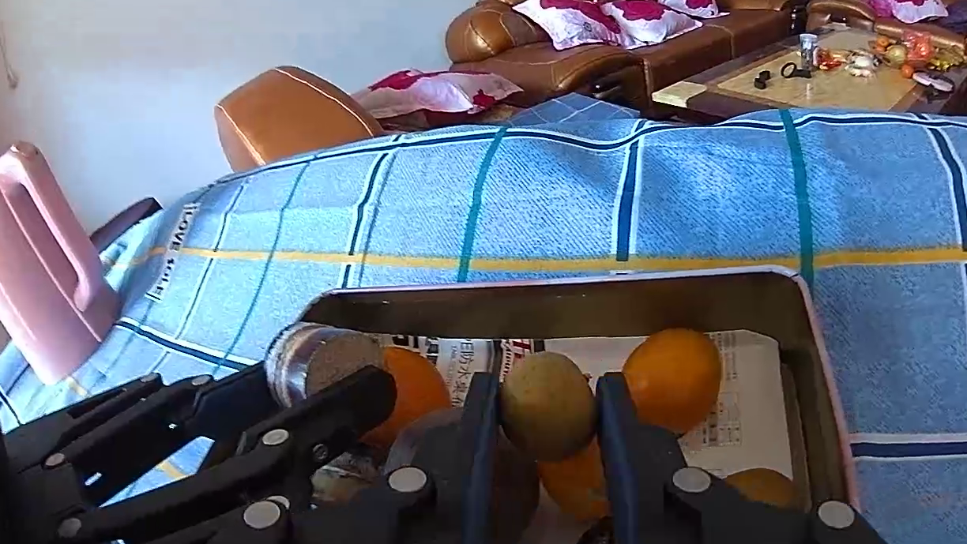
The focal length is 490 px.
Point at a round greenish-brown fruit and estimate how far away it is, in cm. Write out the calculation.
Pixel: (546, 405)
Edges: (543, 351), (552, 461)
Apparent size = √((552 − 543)² + (461 − 351)²) = 110 px
Physical size ≈ 2.6 cm
Distance = focal length × physical size ÷ apparent size = 490 × 2.6 ÷ 110 = 11.6 cm
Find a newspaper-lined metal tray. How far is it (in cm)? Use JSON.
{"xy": [814, 349], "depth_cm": 12.3}
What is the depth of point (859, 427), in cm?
13.8
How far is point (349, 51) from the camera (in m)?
2.060
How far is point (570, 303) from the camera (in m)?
0.183
